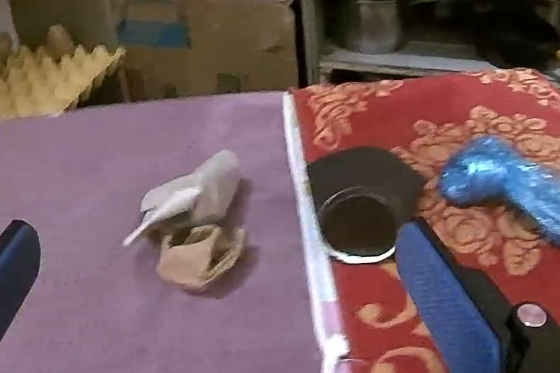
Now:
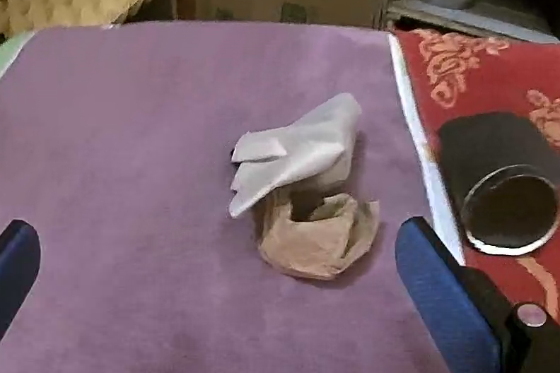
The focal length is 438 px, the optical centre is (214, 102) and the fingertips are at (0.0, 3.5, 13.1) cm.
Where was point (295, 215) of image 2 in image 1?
[172, 242]
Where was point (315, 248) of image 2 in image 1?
[186, 265]
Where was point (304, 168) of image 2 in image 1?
[170, 208]
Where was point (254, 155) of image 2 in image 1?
[152, 203]
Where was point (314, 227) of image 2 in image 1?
[184, 250]
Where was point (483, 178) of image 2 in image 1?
[325, 202]
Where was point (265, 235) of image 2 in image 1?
[160, 260]
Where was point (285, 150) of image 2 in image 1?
[166, 198]
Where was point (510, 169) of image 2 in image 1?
[343, 193]
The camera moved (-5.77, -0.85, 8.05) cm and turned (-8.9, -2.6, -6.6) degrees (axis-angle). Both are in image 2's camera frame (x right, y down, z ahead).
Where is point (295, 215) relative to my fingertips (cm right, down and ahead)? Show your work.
Match in image 1: (172, 242)
Lens distortion: small
With the camera's turn undone = (172, 242) rotated by (8.9, 2.6, 6.6) degrees = (182, 165)
Parallax in x = 182 - 295 = -113 px
Pixels from centre = 182 - 214 = -32 px
Depth = (focal length * move right - pixels from centre * move ahead) / parallax = (438 * (-5.77) - (-32) * 8.05) / (-113) = (-2527.26 - (-257.6)) / (-113) = -2269.66 / (-113) = 20.1 cm
Right of the camera ~ 3.8 cm
Down from the camera ~ 5.4 cm
From the fingertips = (right, down, depth) - fingertips = (3.8, 5.4, 20.1) - (0.0, 3.5, 13.1) = (3.8, 1.9, 7.0) cm
Between the fingers? no
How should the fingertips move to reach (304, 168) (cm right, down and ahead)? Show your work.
Match in image 1: (170, 208)
Lens distortion: small
With the camera's turn undone = (170, 208) rotated by (8.9, 2.6, 6.6) degrees = (183, 133)
Parallax in x = 183 - 304 = -121 px
Pixels from centre = 183 - 214 = -31 px
Depth = (focal length * move right - pixels from centre * move ahead) / parallax = (438 * (-5.77) - (-31) * 8.05) / (-121) = (-2527.26 - (-249.55)) / (-121) = -2277.71 / (-121) = 18.8 cm
Right of the camera = (x - centre x) * depth / focal length = (304 - 214) * 18.8 / 438 = 3.9 cm
Down from the camera = (y - centre y) * depth / focal length = (168 - 102) * 18.8 / 438 = 2.8 cm
From the fingertips = (right, down, depth) - fingertips = (3.9, 2.8, 18.8) - (0.0, 3.5, 13.1) = (3.9, -0.7, 5.7) cm
Between the fingers? no
